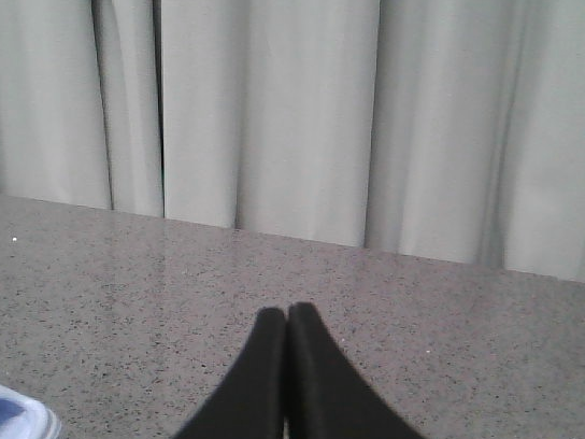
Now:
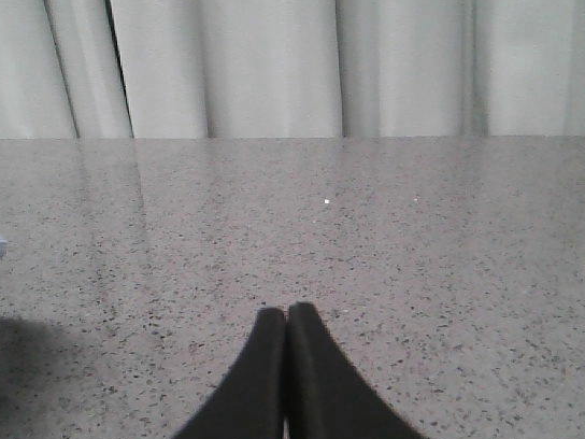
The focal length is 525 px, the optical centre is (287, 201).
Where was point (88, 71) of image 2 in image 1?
[132, 153]
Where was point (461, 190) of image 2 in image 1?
[472, 346]
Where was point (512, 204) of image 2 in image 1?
[519, 374]
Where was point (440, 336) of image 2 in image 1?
out of view
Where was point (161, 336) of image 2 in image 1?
out of view
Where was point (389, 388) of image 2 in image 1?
out of view
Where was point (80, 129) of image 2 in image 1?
[115, 202]
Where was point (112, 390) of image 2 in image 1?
out of view
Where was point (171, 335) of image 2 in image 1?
out of view
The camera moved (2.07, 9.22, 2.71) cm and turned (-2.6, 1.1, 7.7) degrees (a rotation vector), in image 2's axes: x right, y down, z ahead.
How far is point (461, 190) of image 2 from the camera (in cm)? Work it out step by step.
Same point in image 1: (472, 346)
Lens distortion: small
Without the rotation = (472, 346) rotated by (2.6, -1.1, -7.7) degrees = (475, 295)
Parallax in y = 295 - 190 = 105 px
Pixels from centre = 295 - 201 = 94 px
Depth = (focal length * move down - pixels from centre * move ahead) / parallax = (525 * 9.22 - 94 * 2.71) / 105 = (4840.5 - 254.74) / 105 = 4585.76 / 105 = 43.7 cm
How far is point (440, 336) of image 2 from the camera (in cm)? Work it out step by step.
Same point in image 1: out of view, so can't triangulate
Estimated depth ≈ 26.6 cm
